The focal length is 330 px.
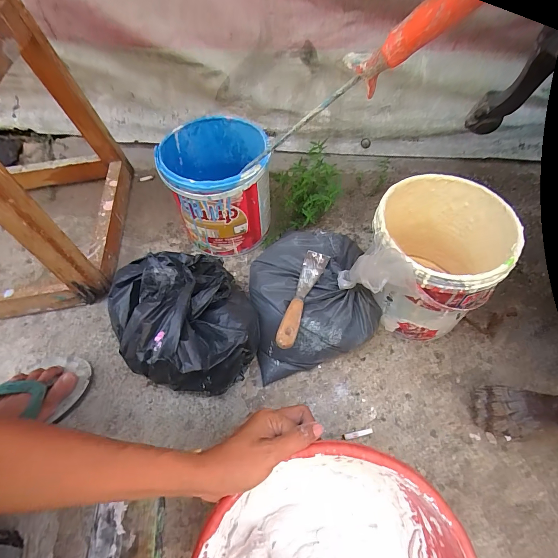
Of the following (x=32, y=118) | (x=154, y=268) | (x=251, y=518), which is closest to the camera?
(x=251, y=518)

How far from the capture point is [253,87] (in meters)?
0.701

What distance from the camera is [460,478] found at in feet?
1.419

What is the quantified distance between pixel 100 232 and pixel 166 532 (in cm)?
50.5

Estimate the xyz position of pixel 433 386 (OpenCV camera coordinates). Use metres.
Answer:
(0.236, 0.164, 0.500)

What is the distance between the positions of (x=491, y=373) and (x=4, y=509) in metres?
0.597

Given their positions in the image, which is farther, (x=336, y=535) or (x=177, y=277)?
(x=177, y=277)

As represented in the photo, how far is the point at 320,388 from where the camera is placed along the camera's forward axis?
0.507 m

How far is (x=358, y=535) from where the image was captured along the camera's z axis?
372mm

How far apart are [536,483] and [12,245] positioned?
0.992 m

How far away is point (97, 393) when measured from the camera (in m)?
0.508

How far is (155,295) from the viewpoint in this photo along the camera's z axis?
46.6 centimetres

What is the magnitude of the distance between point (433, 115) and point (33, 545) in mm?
990

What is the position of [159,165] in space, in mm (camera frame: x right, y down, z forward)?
(-190, -181, 525)

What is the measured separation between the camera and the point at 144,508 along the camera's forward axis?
42.0 cm

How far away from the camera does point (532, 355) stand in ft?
1.684

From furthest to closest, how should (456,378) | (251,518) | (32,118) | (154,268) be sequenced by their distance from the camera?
(32,118) > (456,378) > (154,268) > (251,518)

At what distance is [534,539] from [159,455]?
1.487 feet

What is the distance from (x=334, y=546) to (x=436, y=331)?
1.030 ft

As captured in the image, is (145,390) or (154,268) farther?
(145,390)

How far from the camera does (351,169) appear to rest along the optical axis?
2.487ft

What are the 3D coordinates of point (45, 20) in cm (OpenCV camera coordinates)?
(-48.0, -53.0, 67.5)

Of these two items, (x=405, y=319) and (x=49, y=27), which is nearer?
(x=405, y=319)
